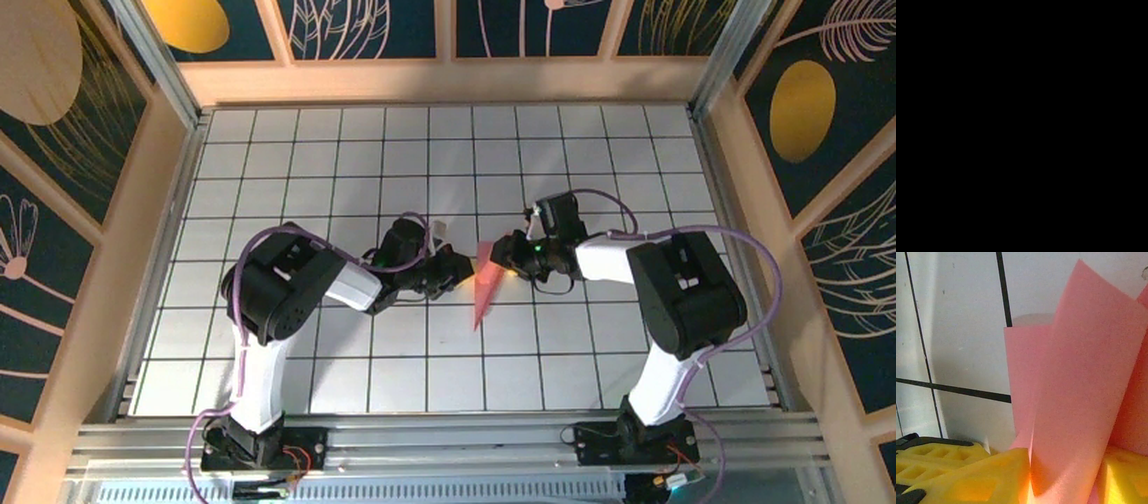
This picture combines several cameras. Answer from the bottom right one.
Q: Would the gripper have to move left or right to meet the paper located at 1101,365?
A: Right.
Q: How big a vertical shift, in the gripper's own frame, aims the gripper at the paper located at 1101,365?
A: Up 35 millimeters.
